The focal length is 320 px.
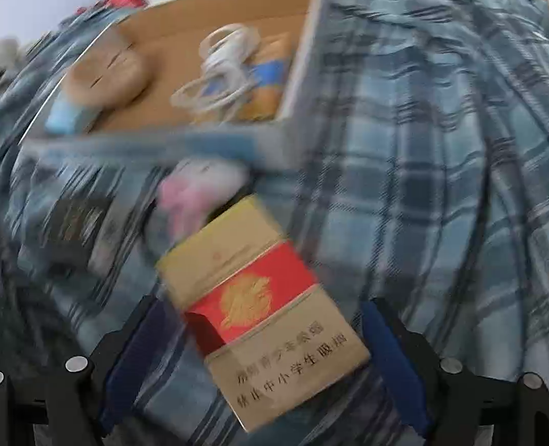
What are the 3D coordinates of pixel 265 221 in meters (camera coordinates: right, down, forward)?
(-0.004, -0.001, 0.131)

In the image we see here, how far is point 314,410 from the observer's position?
0.381ft

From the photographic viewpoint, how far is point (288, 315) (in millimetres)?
111

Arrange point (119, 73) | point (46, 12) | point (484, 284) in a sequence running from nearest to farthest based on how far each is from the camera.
point (484, 284), point (119, 73), point (46, 12)

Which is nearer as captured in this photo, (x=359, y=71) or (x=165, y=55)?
(x=359, y=71)

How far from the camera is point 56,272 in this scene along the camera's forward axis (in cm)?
17.7

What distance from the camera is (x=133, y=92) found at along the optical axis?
9.11 inches

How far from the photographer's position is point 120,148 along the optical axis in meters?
0.177

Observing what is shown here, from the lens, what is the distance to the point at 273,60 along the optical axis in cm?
18.5

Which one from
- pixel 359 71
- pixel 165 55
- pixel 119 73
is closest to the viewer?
pixel 359 71

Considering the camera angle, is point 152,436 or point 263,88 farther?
point 263,88

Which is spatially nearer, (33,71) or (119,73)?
(119,73)

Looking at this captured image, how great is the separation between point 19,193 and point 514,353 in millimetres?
367

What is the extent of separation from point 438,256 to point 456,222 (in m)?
0.019

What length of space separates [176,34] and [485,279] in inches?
13.35

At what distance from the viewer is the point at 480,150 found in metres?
0.131

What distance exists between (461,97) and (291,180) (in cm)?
11.6

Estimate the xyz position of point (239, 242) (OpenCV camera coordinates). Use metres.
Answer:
(-0.014, 0.008, 0.128)

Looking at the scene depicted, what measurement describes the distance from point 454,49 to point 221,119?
0.573 feet

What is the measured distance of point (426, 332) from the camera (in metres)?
0.109

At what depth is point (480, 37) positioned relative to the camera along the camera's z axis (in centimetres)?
14.4

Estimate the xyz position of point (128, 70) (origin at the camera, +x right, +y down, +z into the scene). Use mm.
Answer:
(-127, -134, 232)

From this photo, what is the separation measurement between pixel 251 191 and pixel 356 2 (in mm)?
214
